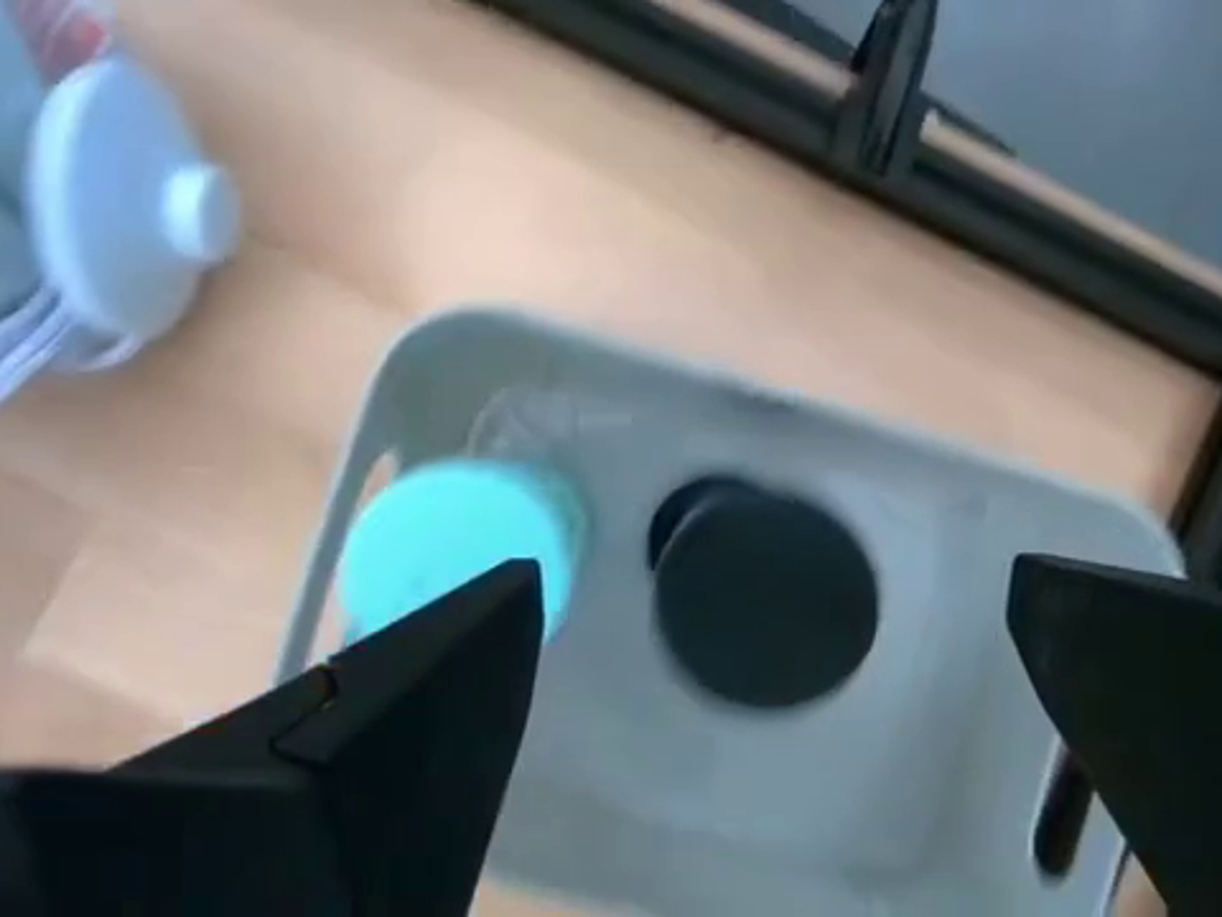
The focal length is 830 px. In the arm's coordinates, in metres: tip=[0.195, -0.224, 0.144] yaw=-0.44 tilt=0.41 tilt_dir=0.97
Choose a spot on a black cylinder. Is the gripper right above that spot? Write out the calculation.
Black cylinder: at (765, 592)
Spot straight below the gripper: (742, 561)
Error right in the image ≈ 0.005 m
Error up in the image ≈ -0.005 m
Image right, in the arm's axes = (cos(yaw), sin(yaw)) = (cos(-0.44), sin(-0.44)) = (0.905, -0.426)
Image up, in the arm's axes = (-sin(yaw), cos(yaw)) = (0.426, 0.905)
Move = error right × image right + error up × image up = 0.005 × (0.905, -0.426) + (-0.005) × (0.426, 0.905) = (0.002, -0.007) m
New position = tip + move = (0.195, -0.224) + (0.002, -0.007) = (0.197, -0.231) m
Distance to move = √(0.002² + (-0.007)²) = 0.007 m
Lined up (within 0.02 m)? 0.007 < 0.02, so yes
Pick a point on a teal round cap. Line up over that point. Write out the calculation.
Teal round cap: at (454, 554)
Spot straight below the gripper: (742, 561)
Error right in the image ≈ -0.056 m
Error up in the image ≈ 0.002 m
Image right, in the arm's axes = (cos(yaw), sin(yaw)) = (cos(-0.44), sin(-0.44)) = (0.905, -0.426)
Image up, in the arm's axes = (-sin(yaw), cos(yaw)) = (0.426, 0.905)
Move = error right × image right + error up × image up = -0.056 × (0.905, -0.426) + 0.002 × (0.426, 0.905) = (-0.050, 0.026) m
New position = tip + move = (0.195, -0.224) + (-0.050, 0.026) = (0.145, -0.198) m
Distance to move = √((-0.050)² + 0.026²) = 0.056 m
Lined up before moving (within 0.02 m)? 0.056 ≥ 0.02, so no
